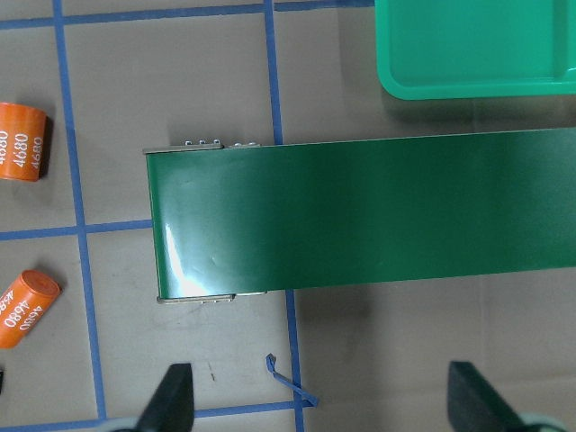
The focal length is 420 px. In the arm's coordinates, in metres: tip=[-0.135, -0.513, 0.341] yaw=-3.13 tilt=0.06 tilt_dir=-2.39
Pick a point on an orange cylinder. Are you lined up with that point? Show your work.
Orange cylinder: pixel (22, 123)
Spot straight below the gripper: (291, 255)
Error right in the picture ≈ -0.283 m
Error up in the picture ≈ 0.141 m
Picture right, in the arm's axes = (cos(yaw), sin(yaw)) = (cos(-3.13), sin(-3.13)) = (-1.000, -0.012)
Picture up, in the arm's axes = (-sin(yaw), cos(yaw)) = (0.012, -1.000)
Move = error right * picture right + error up * picture up = -0.283 * (-1.000, -0.012) + 0.141 * (0.012, -1.000) = (0.285, -0.138) m
Goal = tip + move = (-0.135, -0.513) + (0.285, -0.138) = (0.150, -0.651) m
Length of the move = sqrt(0.285^2 + (-0.138)^2) = 0.317 m
Lined up (within 0.02 m)? 0.317 >= 0.02, so no
